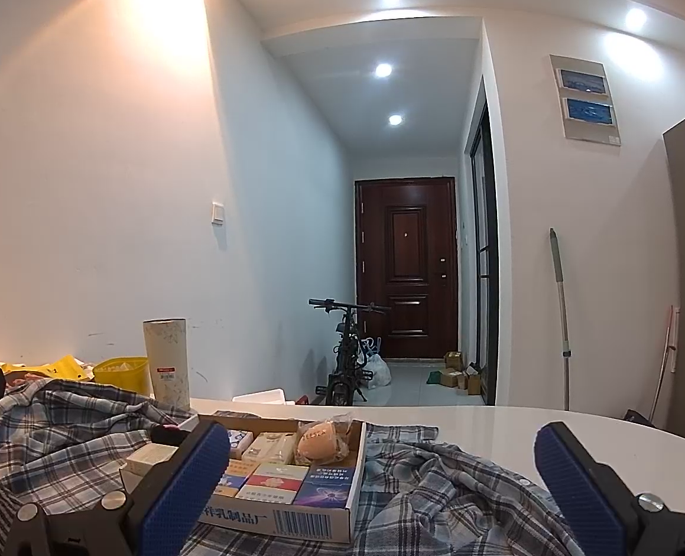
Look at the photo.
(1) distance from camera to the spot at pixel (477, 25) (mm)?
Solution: 1576
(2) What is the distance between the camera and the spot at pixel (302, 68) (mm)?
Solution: 2259
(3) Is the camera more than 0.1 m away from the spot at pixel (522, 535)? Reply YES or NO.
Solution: YES
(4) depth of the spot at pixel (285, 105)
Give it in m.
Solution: 2.241
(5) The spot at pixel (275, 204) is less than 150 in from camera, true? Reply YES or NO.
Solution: YES
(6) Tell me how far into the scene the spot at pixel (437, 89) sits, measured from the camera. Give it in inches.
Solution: 99.1
